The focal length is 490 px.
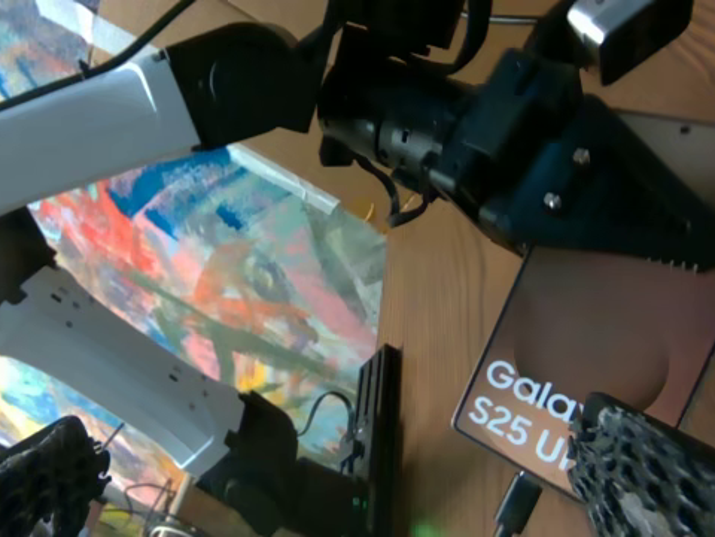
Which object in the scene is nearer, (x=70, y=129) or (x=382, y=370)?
(x=70, y=129)

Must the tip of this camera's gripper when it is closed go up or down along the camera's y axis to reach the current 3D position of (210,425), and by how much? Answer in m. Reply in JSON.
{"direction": "down", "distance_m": 0.088}

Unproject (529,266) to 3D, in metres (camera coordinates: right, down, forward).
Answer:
(0.075, -0.001, 0.219)

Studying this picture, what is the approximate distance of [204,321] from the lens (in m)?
1.144

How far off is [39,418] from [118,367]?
1.623 meters

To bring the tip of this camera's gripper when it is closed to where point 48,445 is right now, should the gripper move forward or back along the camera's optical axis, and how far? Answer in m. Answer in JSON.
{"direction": "back", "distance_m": 0.020}

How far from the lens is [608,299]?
203mm

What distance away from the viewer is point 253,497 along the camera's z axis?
0.375 m

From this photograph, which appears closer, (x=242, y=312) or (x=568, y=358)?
(x=568, y=358)

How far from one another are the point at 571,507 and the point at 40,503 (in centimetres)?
29.0

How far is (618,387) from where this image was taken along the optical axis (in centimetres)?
19.6

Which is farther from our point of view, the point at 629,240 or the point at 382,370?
the point at 382,370

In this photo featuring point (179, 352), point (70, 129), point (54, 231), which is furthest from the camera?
point (179, 352)

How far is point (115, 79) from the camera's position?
238 millimetres

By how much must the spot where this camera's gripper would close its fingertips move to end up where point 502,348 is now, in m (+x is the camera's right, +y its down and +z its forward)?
(0.071, 0.001, 0.123)

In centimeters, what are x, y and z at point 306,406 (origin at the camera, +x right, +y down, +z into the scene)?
(-14.0, 36.9, 129.2)

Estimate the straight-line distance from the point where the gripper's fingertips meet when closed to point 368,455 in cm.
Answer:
40.1

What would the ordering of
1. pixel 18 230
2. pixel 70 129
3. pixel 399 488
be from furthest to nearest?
pixel 399 488, pixel 18 230, pixel 70 129

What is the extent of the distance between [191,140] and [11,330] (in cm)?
19.1

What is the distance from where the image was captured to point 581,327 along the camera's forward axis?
0.205 meters

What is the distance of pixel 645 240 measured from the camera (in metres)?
0.190

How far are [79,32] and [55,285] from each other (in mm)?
643

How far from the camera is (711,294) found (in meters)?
0.187

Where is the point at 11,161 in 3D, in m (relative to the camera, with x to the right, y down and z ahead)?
(-0.198, -0.061, 0.259)

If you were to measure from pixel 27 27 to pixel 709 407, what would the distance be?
1018 millimetres

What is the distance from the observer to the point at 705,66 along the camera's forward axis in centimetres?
36.8

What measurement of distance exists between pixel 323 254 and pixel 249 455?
0.632 m
